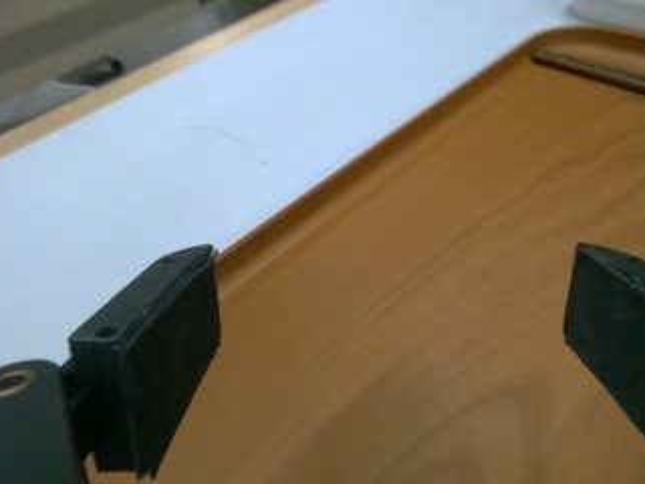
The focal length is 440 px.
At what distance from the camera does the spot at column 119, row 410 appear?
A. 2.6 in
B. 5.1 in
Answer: A
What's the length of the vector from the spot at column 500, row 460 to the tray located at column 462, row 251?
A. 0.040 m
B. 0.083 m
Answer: B
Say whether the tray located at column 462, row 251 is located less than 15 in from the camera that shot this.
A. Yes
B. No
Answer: A
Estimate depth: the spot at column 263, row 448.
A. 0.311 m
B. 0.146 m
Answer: B
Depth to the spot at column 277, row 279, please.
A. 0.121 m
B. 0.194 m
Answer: B
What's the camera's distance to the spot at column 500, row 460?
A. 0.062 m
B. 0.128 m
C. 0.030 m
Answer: B
